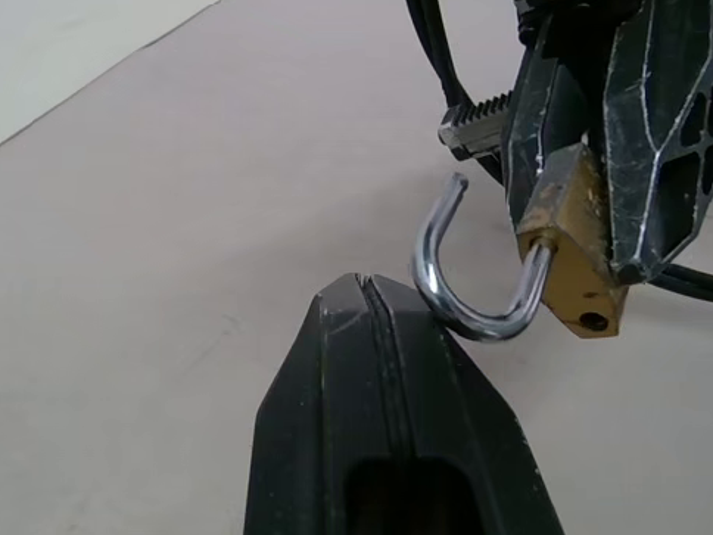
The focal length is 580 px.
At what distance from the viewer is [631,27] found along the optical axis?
106mm

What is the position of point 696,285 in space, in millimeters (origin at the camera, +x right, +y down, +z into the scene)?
(130, 7, 231)

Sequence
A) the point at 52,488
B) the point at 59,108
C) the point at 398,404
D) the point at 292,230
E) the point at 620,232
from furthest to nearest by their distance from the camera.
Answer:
the point at 59,108 > the point at 292,230 > the point at 52,488 > the point at 620,232 > the point at 398,404

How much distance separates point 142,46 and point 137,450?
1.089 feet

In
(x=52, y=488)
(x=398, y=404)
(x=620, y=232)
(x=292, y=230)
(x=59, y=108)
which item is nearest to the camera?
(x=398, y=404)

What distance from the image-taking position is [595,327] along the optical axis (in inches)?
3.90

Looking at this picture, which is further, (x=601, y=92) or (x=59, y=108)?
(x=59, y=108)

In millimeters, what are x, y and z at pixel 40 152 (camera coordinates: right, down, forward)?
(-168, -62, 297)

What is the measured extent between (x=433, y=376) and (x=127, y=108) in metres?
0.324

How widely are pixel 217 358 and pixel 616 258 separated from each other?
0.482 ft

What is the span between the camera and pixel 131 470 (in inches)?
6.56

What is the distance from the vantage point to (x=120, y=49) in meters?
0.400

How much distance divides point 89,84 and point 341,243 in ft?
0.728

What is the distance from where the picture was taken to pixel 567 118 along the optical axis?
114 millimetres

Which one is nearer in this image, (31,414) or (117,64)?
(31,414)

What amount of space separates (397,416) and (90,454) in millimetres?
140

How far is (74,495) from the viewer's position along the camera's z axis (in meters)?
0.159

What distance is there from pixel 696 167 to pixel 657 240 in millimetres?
15

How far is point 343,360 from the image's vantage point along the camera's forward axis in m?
0.071

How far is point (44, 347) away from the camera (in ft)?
0.647

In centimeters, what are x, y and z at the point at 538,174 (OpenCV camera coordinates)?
(3.2, -1.6, 10.3)

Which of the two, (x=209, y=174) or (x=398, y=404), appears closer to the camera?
(x=398, y=404)

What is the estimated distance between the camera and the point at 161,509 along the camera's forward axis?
0.522ft
